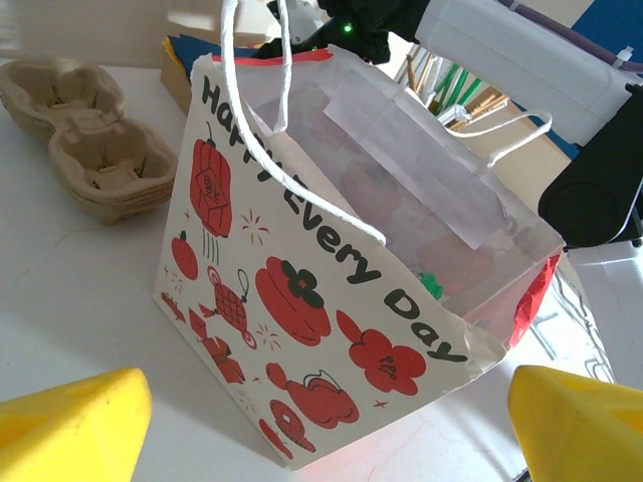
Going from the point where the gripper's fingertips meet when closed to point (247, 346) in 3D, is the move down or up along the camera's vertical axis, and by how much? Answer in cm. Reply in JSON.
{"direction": "down", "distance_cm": 4.1}

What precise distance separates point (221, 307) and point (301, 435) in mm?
112

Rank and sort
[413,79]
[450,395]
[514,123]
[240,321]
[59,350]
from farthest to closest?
[514,123]
[413,79]
[450,395]
[59,350]
[240,321]

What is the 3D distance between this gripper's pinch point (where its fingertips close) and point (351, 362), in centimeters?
12.3

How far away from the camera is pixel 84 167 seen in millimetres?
403

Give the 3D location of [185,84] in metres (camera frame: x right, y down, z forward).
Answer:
(-0.185, -0.211, 0.533)

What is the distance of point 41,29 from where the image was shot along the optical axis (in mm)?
520

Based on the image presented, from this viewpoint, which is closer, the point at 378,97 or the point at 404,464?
the point at 378,97

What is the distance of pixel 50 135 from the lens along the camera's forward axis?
0.39 m

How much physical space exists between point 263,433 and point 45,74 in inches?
17.20

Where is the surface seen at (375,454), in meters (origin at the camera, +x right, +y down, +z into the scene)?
(0.051, 0.206, 0.377)

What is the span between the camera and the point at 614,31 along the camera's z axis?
2.032 feet

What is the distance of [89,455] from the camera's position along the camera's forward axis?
0.07 m

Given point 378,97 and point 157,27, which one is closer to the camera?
point 378,97

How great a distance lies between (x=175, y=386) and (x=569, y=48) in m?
0.42

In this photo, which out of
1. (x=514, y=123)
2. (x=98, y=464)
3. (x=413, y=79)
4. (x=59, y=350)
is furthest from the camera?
(x=514, y=123)

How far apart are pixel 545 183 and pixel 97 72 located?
29.11 inches

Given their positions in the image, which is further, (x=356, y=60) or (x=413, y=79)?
(x=413, y=79)

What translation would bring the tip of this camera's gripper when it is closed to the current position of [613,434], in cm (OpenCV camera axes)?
(4.4, -0.4, -3.2)

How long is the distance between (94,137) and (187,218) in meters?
0.20

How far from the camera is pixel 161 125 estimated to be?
21.00 inches

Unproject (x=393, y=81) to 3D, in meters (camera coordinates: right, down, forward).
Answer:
(0.049, -0.110, 0.272)

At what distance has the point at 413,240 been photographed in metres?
0.30

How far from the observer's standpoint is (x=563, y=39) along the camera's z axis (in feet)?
1.00

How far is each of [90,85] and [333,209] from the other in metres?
0.45

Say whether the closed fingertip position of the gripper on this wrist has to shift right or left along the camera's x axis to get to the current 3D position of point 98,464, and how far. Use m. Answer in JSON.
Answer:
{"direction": "left", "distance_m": 0.045}

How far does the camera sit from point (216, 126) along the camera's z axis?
0.21 meters
